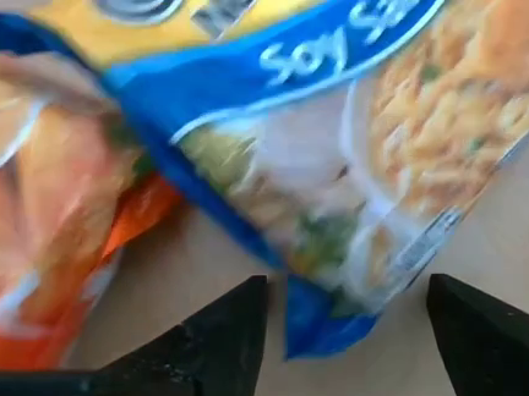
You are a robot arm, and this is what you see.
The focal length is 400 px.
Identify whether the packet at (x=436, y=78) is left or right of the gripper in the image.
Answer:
Right
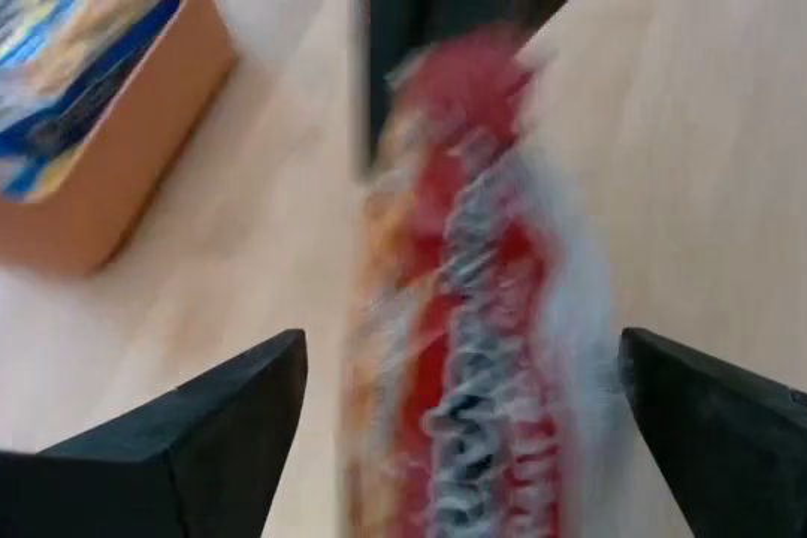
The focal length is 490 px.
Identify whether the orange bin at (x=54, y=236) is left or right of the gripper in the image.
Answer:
Left
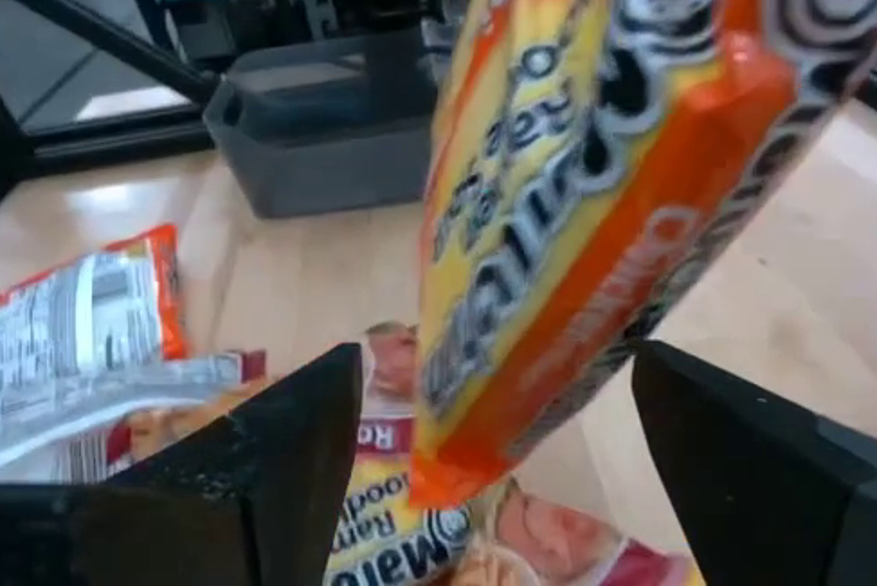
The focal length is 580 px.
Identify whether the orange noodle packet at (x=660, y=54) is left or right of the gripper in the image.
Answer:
Right
